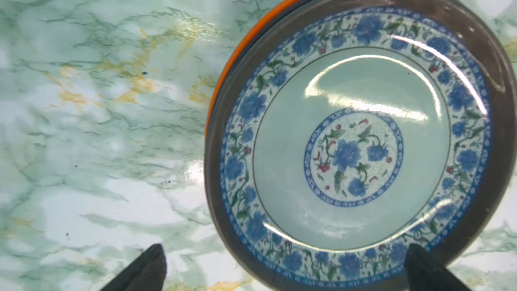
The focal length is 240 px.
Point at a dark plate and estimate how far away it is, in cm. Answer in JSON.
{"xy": [501, 94], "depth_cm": 11.5}
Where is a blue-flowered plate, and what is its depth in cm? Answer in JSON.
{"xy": [355, 155], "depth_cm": 12.8}
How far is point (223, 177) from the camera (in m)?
0.11
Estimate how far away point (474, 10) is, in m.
0.14
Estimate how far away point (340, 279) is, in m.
0.14
